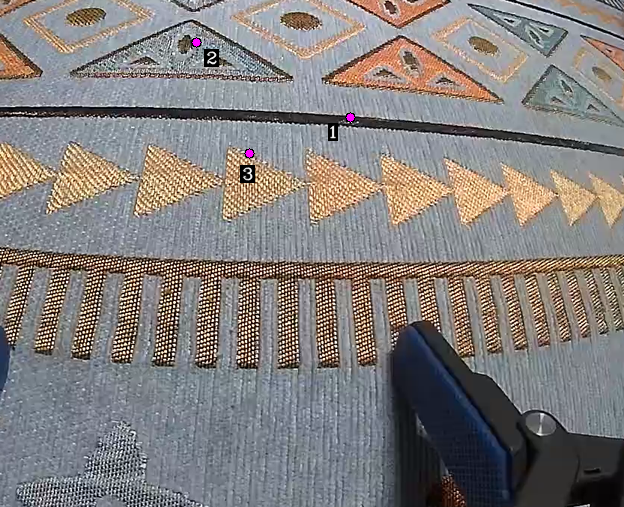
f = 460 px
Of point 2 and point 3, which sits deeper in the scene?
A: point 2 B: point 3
A

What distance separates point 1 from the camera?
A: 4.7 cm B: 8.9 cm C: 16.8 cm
C

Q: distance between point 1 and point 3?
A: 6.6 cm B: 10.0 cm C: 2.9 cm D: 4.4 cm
D

